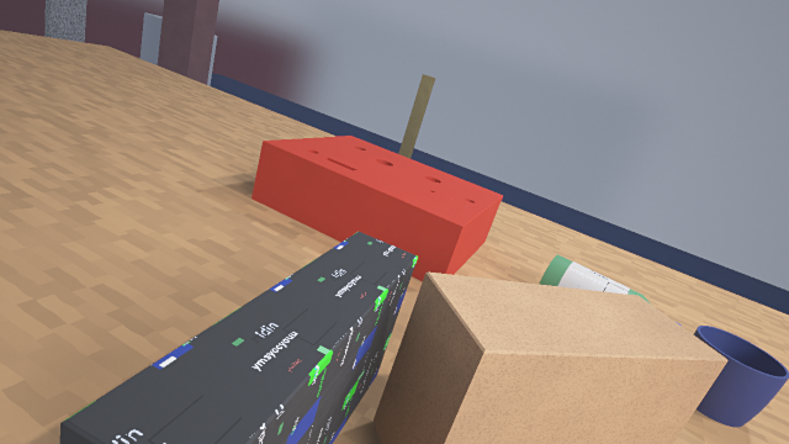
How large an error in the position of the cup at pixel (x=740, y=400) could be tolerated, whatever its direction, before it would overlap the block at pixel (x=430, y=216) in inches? 7.4
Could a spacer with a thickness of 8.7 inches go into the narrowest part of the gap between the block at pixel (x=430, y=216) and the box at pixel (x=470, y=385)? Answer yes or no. No
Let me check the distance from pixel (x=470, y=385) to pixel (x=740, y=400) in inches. 10.5
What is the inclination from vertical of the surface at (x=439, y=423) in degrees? 0
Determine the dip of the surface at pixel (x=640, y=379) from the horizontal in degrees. 90
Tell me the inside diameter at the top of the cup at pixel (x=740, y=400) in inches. 2.2
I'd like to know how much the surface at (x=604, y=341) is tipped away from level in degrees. 0
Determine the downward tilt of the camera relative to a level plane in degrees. 19
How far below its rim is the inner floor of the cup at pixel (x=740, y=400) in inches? 1.7
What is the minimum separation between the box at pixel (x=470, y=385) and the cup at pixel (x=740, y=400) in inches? 4.5
